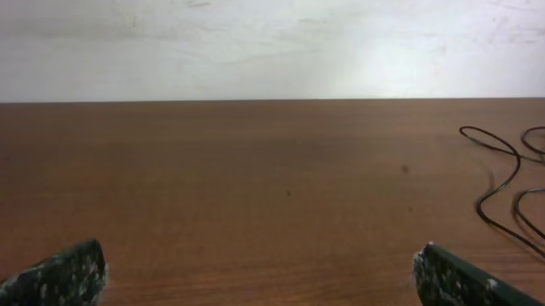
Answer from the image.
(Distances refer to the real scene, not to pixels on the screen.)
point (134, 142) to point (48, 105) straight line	24 cm
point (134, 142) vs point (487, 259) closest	Point (487, 259)
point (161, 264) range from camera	30 cm
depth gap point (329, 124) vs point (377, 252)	23 cm
